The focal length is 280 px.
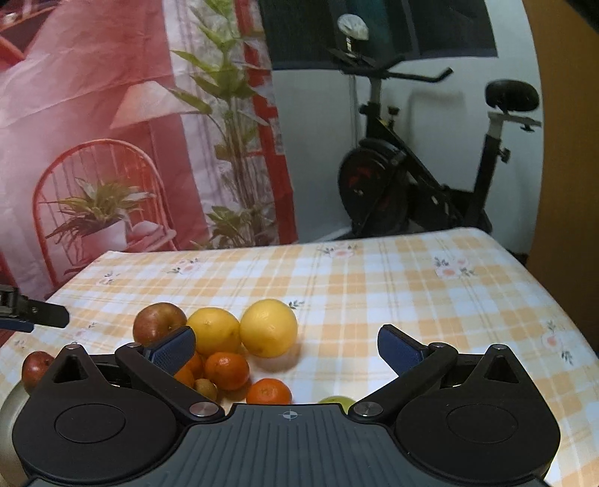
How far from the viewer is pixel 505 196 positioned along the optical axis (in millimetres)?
927

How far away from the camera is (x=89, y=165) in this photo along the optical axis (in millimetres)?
585

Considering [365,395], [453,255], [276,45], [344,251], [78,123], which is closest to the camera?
[365,395]

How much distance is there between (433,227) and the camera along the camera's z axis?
3.575 ft

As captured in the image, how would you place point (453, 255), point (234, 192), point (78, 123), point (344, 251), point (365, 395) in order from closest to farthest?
1. point (365, 395)
2. point (453, 255)
3. point (344, 251)
4. point (78, 123)
5. point (234, 192)

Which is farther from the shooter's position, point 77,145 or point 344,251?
point 77,145

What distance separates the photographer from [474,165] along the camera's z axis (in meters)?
1.00

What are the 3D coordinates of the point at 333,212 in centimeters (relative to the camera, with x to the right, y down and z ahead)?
(27.1, -29.2, 162.1)

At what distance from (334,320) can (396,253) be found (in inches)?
6.86

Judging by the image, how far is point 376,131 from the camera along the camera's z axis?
3.719 feet

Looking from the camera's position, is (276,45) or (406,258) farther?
(276,45)

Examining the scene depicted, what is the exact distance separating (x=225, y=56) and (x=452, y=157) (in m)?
1.07

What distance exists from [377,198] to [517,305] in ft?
3.60

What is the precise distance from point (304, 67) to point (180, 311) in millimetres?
1593

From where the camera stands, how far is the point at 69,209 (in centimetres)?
57.9

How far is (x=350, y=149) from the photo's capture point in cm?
153.2

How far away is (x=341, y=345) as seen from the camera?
0.27 m

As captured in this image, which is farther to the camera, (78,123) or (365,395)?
(78,123)

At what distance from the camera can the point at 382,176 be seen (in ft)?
3.89

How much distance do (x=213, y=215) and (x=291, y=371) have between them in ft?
2.46

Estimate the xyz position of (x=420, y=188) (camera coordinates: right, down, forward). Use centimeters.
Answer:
(46.4, -25.8, 87.5)

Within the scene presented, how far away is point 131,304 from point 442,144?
4.540ft

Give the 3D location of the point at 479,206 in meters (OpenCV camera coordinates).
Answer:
(0.710, -0.204, 0.844)
